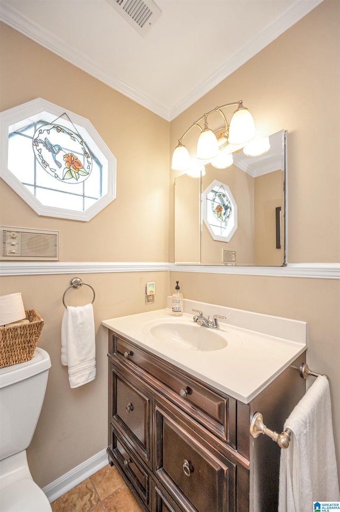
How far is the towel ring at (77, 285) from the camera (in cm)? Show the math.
Endpoints: (63, 294), (95, 294)
Physical size ≈ 18.9 cm
Size in pixels = 95 - 63 = 32 px
Focal length ≈ 220 px
Depth = focal length * physical size / size in pixels = 220 * 18.9 / 32 = 129.9 cm
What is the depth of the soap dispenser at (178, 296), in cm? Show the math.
Endpoints: (177, 280), (177, 316)
Physical size ≈ 25.0 cm
Size in pixels = 316 - 280 = 36 px
Depth = focal length * physical size / size in pixels = 220 * 25.0 / 36 = 152.8 cm
